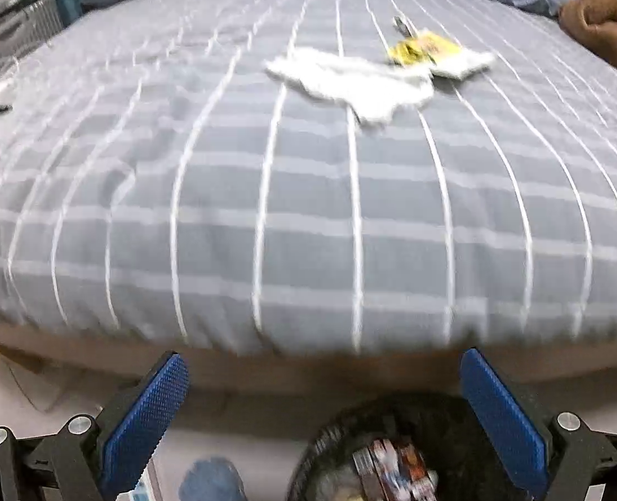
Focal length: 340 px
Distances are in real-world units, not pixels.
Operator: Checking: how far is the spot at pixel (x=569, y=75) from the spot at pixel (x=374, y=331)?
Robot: 46.0cm
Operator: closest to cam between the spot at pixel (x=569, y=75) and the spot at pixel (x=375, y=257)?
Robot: the spot at pixel (x=375, y=257)
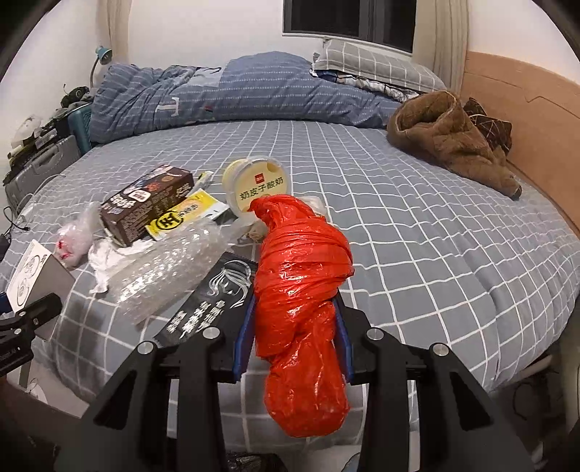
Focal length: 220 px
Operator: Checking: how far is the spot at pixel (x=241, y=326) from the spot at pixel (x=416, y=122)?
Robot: 72.3cm
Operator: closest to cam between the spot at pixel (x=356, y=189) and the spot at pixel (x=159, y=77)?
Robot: the spot at pixel (x=356, y=189)
